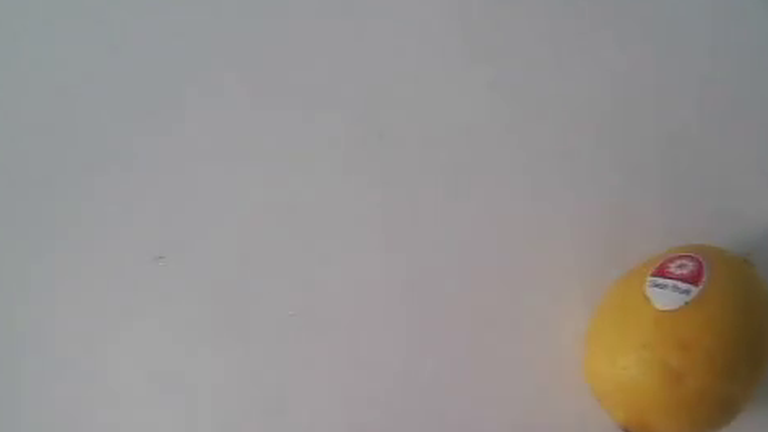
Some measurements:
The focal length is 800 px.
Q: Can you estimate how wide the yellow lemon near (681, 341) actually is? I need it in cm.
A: 6.2 cm
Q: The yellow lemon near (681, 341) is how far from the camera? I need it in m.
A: 0.234 m
